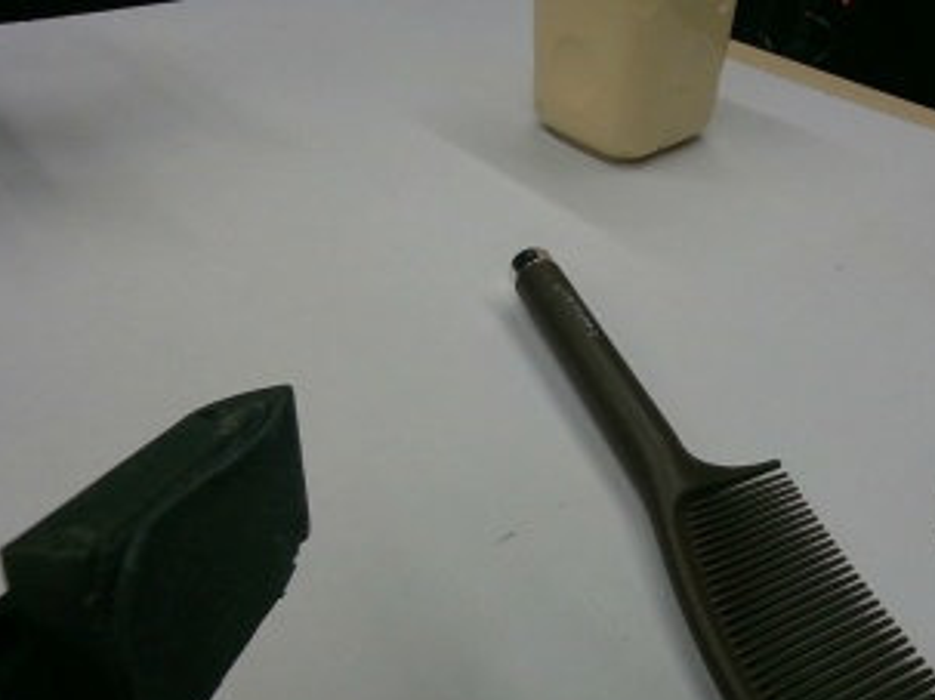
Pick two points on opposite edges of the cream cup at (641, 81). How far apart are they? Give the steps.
True span ≈ 9.6 cm
Edges: (535, 81), (717, 81)
Span in the image = 717 − 535 = 182 px
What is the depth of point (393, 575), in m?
0.176
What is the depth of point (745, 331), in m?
0.256
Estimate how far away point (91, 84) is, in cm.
39.6
